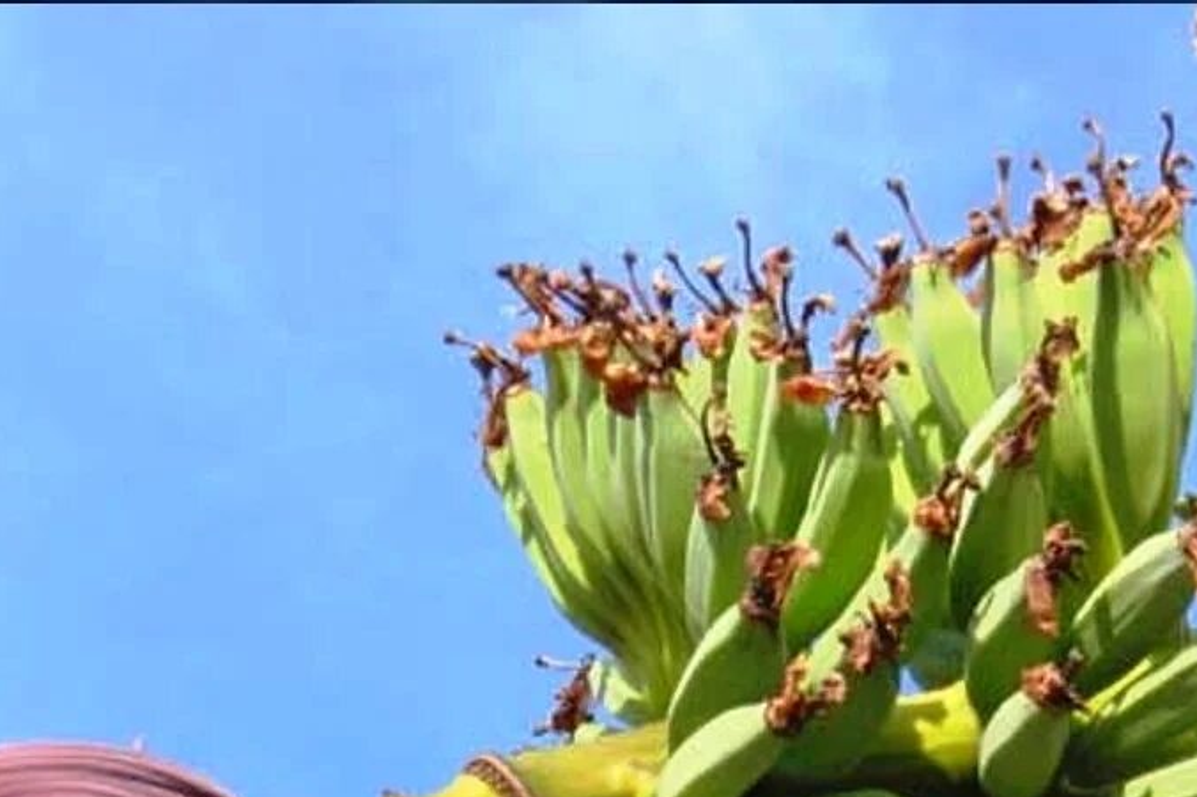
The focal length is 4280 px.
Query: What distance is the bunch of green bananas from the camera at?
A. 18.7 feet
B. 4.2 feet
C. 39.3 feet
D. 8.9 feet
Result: B
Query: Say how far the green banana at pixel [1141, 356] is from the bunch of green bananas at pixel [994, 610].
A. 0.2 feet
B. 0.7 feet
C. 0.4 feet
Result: C
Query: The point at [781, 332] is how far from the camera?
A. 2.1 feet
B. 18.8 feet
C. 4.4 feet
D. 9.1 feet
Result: C
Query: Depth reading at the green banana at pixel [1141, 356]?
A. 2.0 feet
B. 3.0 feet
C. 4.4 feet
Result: C
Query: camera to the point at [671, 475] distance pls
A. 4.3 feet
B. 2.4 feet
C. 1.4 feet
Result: A
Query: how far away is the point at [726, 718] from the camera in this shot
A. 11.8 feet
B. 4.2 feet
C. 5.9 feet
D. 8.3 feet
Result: B
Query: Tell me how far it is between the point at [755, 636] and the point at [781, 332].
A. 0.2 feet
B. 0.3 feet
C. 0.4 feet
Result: C
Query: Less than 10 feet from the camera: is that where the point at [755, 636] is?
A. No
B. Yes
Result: B
